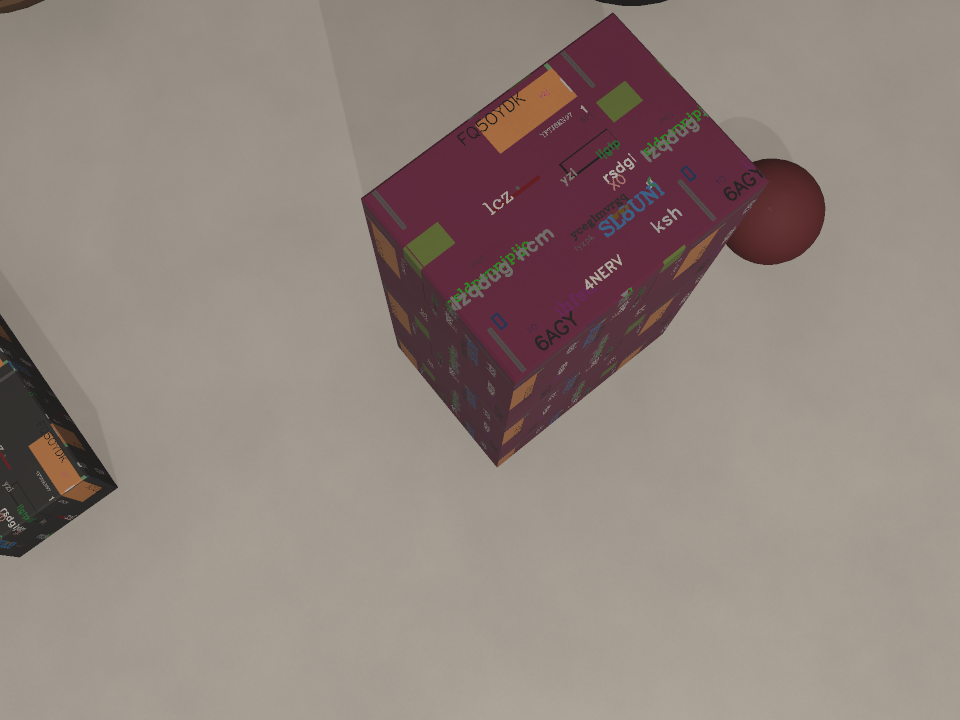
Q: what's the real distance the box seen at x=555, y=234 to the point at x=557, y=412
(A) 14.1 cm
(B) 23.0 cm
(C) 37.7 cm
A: A
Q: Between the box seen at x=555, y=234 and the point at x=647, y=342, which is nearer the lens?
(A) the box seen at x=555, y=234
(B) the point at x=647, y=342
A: A
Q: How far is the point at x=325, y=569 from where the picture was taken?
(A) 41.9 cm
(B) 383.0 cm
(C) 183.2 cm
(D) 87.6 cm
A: A
